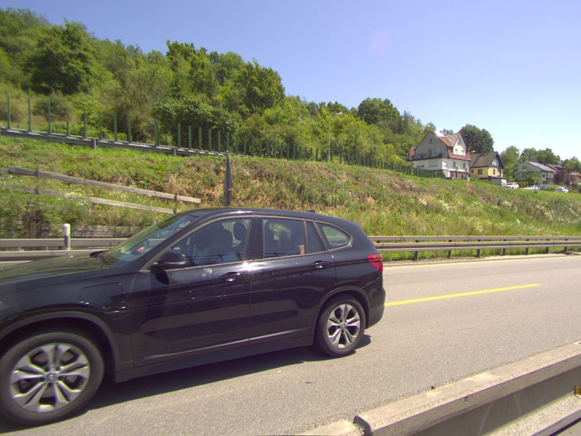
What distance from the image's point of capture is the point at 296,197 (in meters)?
19.7

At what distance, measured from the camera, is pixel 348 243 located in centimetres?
490

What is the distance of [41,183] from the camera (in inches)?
443

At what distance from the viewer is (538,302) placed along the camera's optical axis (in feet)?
21.7

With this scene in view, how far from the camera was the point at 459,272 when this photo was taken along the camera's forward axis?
33.1 feet

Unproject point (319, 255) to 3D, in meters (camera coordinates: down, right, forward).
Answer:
(0.39, 0.30, 3.79)

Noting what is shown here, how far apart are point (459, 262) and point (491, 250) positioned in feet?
17.2

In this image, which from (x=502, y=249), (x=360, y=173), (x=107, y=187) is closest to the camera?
(x=107, y=187)

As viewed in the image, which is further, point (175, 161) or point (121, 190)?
point (175, 161)

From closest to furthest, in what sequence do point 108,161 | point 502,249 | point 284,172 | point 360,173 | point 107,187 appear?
point 107,187 < point 108,161 < point 502,249 < point 284,172 < point 360,173

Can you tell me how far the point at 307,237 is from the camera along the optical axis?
4.27m

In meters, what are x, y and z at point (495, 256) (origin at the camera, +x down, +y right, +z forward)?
(1.53, 8.47, 14.59)

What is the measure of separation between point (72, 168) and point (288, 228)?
13415 millimetres

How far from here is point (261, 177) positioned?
1889 centimetres

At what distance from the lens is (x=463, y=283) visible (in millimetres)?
8327

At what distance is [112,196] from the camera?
1264 cm

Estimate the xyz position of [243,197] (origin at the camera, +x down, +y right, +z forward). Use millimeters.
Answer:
(-991, -2341, 17860)

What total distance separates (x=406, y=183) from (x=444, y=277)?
67.0 feet

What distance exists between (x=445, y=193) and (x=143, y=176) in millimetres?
26829

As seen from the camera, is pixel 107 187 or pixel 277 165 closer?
pixel 107 187

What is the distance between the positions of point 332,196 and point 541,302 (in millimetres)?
14861

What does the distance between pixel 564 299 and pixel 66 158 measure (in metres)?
16.7

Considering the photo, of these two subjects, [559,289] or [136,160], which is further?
[136,160]
